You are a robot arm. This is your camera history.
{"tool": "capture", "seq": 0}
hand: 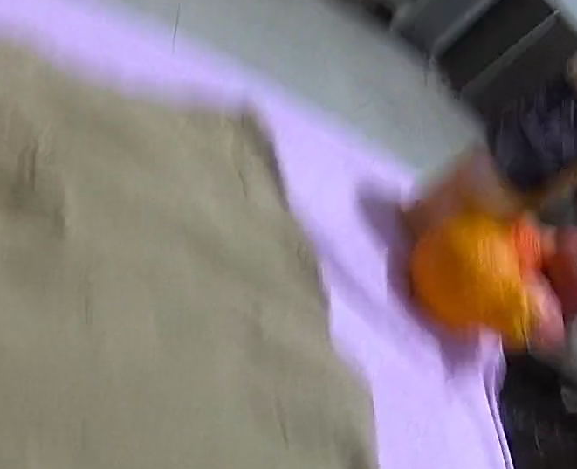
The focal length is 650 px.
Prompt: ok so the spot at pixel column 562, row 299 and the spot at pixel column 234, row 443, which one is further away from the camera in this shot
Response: The spot at pixel column 562, row 299.

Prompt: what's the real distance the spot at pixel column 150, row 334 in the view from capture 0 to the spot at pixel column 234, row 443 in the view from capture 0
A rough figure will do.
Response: 7 cm.

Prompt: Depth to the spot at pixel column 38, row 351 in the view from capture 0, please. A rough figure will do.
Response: 28 cm.

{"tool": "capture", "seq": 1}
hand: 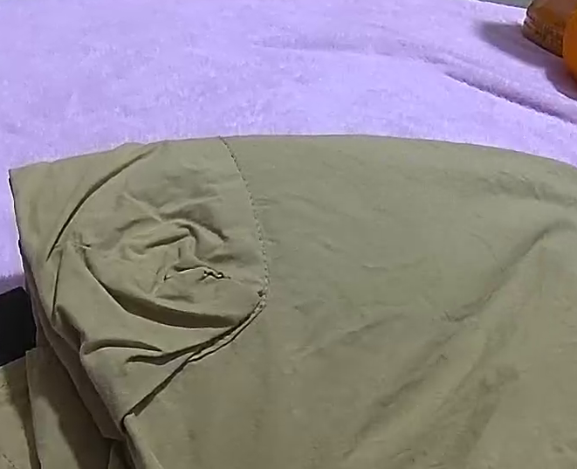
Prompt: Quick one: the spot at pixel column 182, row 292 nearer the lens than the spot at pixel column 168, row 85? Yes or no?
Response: Yes.

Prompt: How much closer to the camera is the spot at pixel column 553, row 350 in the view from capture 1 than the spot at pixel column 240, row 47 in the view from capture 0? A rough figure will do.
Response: 139 cm.

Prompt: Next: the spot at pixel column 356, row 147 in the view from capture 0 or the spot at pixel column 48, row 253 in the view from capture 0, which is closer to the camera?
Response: The spot at pixel column 48, row 253 in the view from capture 0.

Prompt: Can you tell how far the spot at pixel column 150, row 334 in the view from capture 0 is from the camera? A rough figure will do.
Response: 33 cm.

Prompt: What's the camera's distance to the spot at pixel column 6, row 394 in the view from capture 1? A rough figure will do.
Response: 18 cm.

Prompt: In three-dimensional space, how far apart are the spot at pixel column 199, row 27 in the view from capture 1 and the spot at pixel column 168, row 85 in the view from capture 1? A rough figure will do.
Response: 10 cm.

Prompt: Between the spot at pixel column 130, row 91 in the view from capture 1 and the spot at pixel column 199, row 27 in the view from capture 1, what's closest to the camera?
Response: The spot at pixel column 130, row 91 in the view from capture 1.

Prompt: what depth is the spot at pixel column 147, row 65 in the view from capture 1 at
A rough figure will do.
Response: 39 cm.

